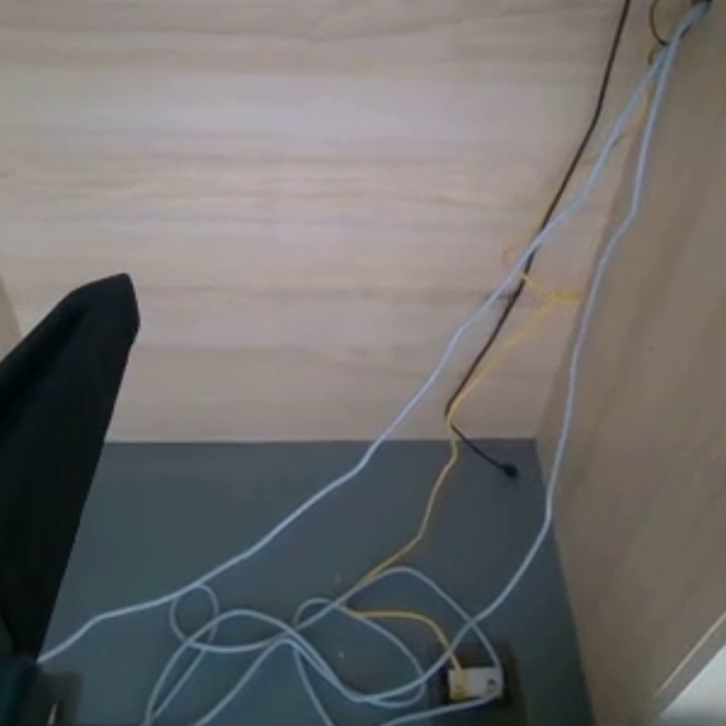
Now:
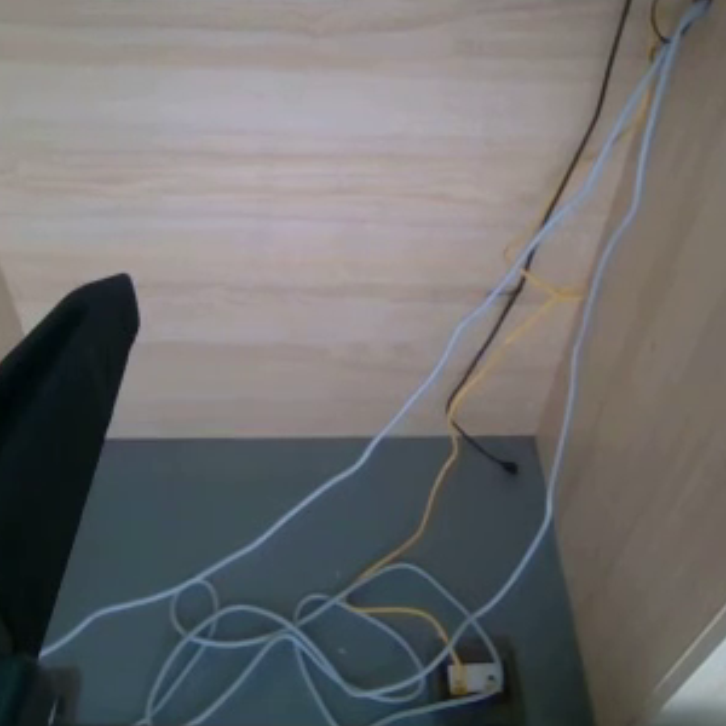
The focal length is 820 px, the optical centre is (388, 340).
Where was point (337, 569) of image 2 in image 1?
[337, 573]
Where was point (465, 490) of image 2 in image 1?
[465, 493]
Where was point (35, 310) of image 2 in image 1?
[33, 313]
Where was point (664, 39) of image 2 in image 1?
[663, 43]
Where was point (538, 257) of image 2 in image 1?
[537, 261]
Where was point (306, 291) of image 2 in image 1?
[305, 295]
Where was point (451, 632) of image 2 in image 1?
[451, 637]
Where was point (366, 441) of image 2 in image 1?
[366, 445]
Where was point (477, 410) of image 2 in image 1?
[476, 413]
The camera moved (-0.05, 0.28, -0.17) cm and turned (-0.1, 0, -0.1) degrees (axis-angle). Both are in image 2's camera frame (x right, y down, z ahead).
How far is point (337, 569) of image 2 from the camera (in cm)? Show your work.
In image 1: (337, 573)
Lens distortion: small
Corrected for the turn = (337, 573) rotated by (0.1, 0, 0.1) degrees = (337, 571)
Shift in y = 571 − 569 = 2 px, too small to triangulate
Depth ≈ 109.8 cm
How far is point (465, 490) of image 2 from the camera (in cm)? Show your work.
In image 1: (465, 493)
Lens distortion: small
Corrected for the turn = (465, 493) rotated by (0.1, 0, 0.1) degrees = (465, 492)
Shift in y = 492 − 490 = 2 px, too small to triangulate
Depth ≈ 117.9 cm
